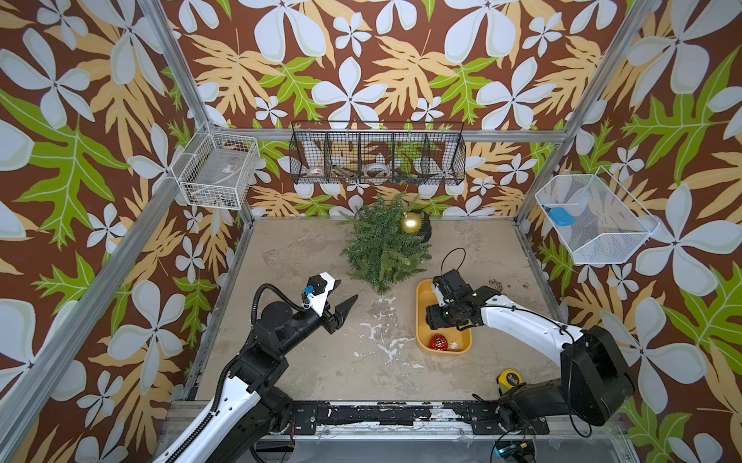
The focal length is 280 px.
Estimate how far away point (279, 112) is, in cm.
90.0
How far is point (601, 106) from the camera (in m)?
0.83
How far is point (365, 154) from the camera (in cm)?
99.3
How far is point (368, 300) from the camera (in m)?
0.99
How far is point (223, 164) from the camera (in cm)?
88.4
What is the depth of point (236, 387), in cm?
50.4
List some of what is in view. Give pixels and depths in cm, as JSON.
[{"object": "white wire basket", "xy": [216, 169], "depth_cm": 87.0}, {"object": "white mesh basket", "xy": [610, 227], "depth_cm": 79.2}, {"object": "black wire basket", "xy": [414, 153], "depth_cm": 99.1}, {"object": "yellow tape measure", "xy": [506, 378], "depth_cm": 80.1}, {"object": "black mounting rail", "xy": [374, 417], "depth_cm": 76.4}, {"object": "blue object in basket", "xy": [559, 215], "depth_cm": 87.7}]
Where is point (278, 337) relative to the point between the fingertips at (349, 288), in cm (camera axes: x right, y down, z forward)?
-12.0, 6.8, -15.5
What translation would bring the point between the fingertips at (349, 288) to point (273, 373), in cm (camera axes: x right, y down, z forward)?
-13.1, 13.6, -15.3
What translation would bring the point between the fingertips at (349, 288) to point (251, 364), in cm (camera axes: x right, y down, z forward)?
-17.3, 11.9, -15.2
